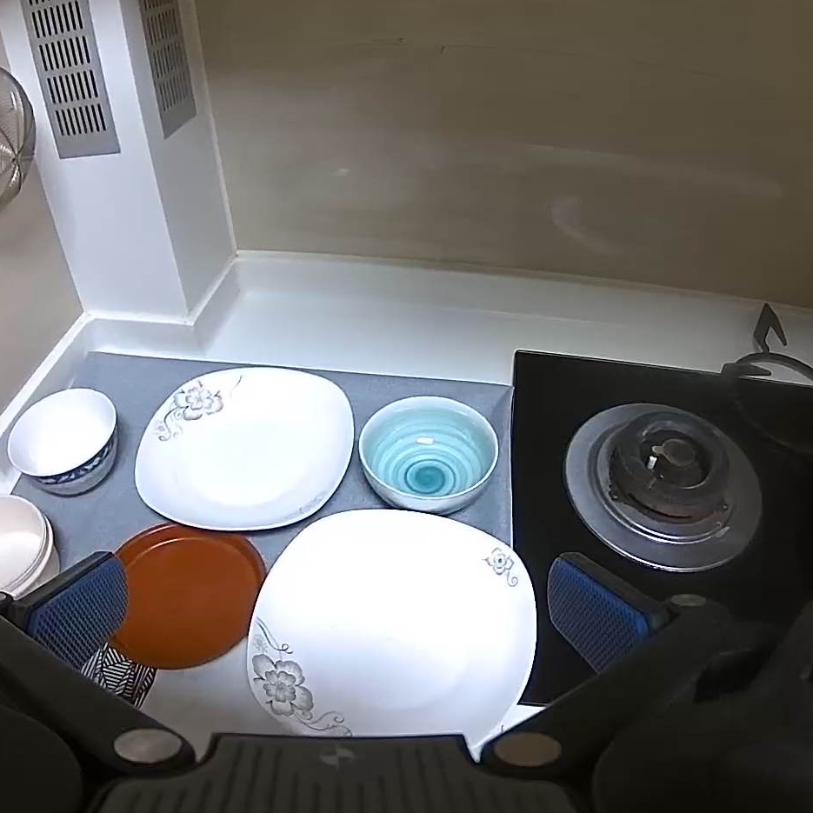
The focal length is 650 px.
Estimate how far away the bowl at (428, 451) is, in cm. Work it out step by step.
Actual size ≈ 12.1 cm
Edges: (359, 455), (497, 455)
Apparent size = 497 - 359 = 138 px
Distance from the camera = focal length × actual size / apparent size = 650 × 12.1 / 138 = 57.0 cm
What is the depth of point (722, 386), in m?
0.638
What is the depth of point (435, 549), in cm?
50.8
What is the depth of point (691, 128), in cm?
56.1
